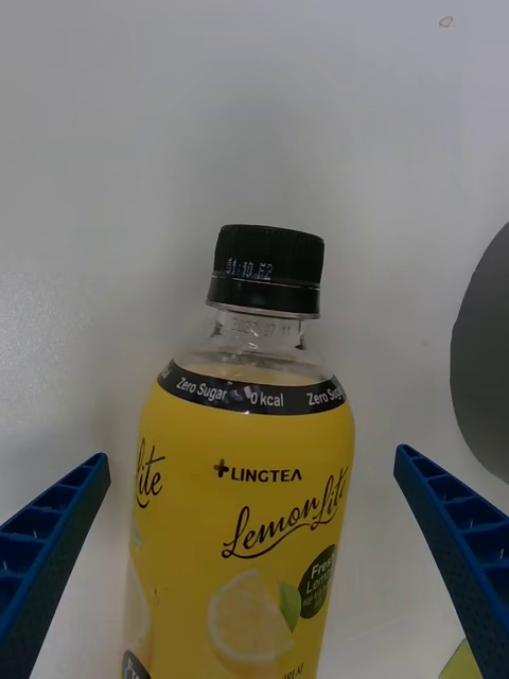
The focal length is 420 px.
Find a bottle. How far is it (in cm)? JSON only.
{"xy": [249, 499], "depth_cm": 9.5}
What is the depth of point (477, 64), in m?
0.165
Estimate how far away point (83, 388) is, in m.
0.139
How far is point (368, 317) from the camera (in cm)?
17.0
